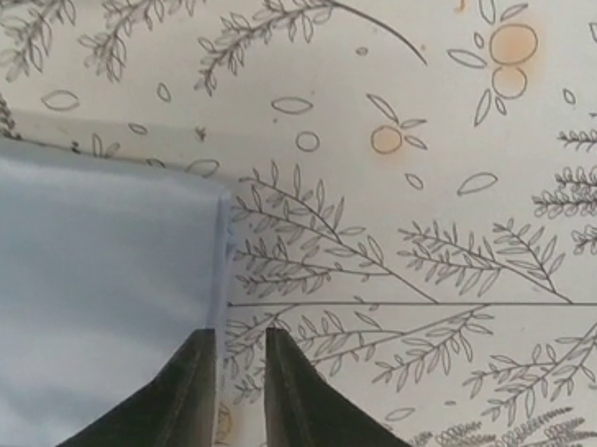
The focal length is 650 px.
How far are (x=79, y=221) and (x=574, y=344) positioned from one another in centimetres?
15.5

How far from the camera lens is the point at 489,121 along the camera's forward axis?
7.42 inches

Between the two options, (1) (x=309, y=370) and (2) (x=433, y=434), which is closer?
(1) (x=309, y=370)

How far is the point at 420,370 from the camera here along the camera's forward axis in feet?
0.664

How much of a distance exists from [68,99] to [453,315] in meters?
0.131

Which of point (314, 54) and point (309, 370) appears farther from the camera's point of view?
point (314, 54)

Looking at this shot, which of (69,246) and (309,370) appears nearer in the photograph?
(309,370)

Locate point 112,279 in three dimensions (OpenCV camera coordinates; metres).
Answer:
(-0.057, 0.017, 0.191)

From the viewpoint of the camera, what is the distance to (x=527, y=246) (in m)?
0.196

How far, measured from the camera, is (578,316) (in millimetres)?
200

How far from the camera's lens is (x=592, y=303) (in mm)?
199

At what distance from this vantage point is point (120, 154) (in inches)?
7.36

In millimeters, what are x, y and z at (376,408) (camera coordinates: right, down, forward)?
(25, 59, 204)

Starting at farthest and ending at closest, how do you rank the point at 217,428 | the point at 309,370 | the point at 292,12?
the point at 217,428, the point at 292,12, the point at 309,370

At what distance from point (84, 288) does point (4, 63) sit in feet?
0.230

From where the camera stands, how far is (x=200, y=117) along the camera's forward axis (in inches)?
7.31

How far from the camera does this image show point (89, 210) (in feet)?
0.612

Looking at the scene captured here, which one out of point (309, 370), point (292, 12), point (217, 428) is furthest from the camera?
point (217, 428)

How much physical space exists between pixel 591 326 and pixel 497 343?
28mm

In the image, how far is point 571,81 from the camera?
187 millimetres

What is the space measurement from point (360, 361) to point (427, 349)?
0.021m

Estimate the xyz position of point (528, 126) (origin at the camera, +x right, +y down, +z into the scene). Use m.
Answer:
(0.065, -0.027, 0.189)
